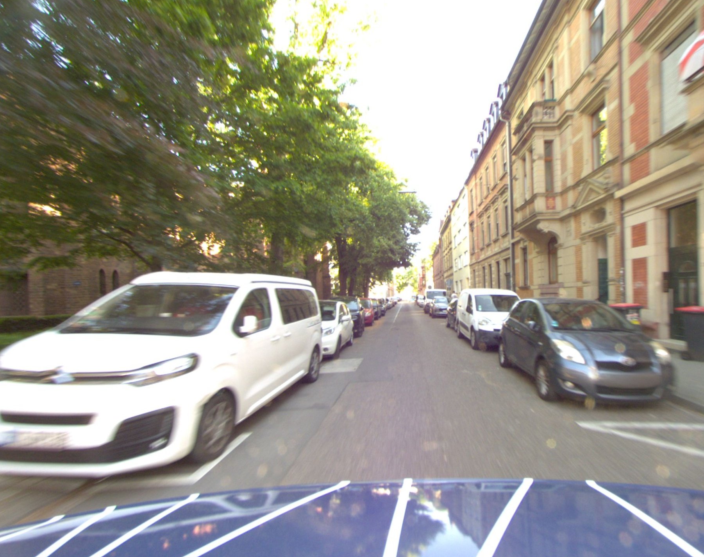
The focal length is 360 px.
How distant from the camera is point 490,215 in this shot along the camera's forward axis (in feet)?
82.4

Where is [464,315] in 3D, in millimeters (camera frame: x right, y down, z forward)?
(3682, 1188, 11000)

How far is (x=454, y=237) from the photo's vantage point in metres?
43.2

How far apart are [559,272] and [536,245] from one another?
2.49 metres

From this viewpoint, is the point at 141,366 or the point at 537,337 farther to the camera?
the point at 537,337

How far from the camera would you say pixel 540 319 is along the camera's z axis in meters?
5.39

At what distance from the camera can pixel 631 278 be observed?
868cm

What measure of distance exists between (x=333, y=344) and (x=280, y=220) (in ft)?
18.7

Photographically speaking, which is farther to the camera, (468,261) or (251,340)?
(468,261)

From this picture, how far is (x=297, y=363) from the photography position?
19.5ft

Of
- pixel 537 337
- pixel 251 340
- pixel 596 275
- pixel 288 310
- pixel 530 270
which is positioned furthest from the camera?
pixel 530 270

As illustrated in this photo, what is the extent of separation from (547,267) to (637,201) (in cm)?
667

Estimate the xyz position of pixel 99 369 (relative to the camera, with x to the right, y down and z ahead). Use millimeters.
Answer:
(-2112, 787, 3399)

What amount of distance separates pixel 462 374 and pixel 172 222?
638 centimetres

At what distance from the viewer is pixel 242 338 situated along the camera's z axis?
164 inches

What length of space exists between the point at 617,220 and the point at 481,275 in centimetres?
1893

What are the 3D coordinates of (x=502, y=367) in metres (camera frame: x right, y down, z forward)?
(3.18, 1.87, 6.97)

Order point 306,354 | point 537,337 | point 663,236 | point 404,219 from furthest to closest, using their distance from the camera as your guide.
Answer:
point 404,219 > point 663,236 > point 306,354 > point 537,337

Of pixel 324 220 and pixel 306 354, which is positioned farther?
pixel 324 220

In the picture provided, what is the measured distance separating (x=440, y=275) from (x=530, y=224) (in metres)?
51.2

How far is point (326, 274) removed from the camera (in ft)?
195

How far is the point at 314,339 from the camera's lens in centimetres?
684

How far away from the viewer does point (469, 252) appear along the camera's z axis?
3252 centimetres
